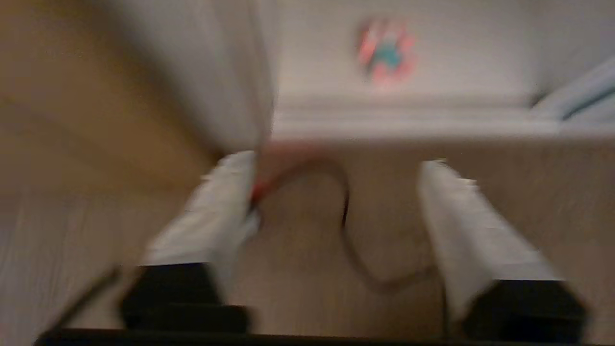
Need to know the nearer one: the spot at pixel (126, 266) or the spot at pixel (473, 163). The spot at pixel (126, 266).
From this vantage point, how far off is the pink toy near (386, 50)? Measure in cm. About 85.3cm.
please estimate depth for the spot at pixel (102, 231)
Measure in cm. About 81.8cm.
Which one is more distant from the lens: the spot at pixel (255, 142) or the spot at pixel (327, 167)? The spot at pixel (327, 167).
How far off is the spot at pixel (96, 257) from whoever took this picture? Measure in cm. About 79.9cm.
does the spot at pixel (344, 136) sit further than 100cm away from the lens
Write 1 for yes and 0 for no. 0
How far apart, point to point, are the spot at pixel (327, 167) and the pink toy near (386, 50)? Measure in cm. About 35.9cm.
